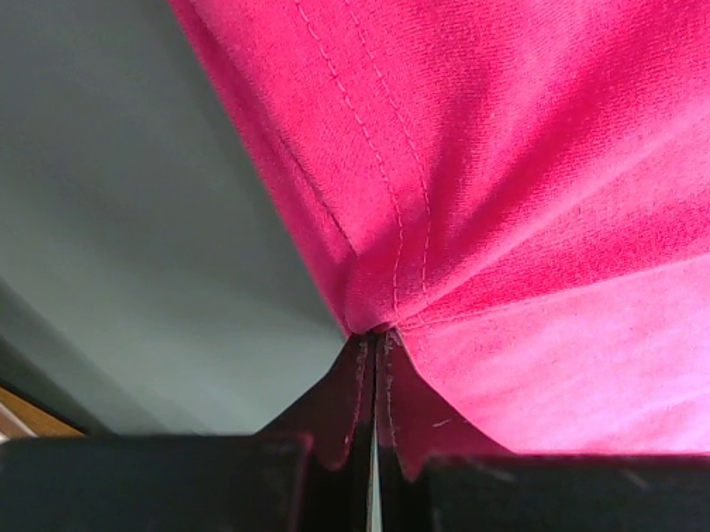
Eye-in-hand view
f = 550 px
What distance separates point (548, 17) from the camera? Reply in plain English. 88 millimetres from the camera.
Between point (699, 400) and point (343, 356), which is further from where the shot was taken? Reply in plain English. I think point (699, 400).
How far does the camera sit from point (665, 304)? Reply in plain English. Point (665, 304) sits about 141 millimetres away.
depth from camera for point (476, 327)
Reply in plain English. It's about 145 millimetres away.
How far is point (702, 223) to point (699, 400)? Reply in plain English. roughly 91 millimetres
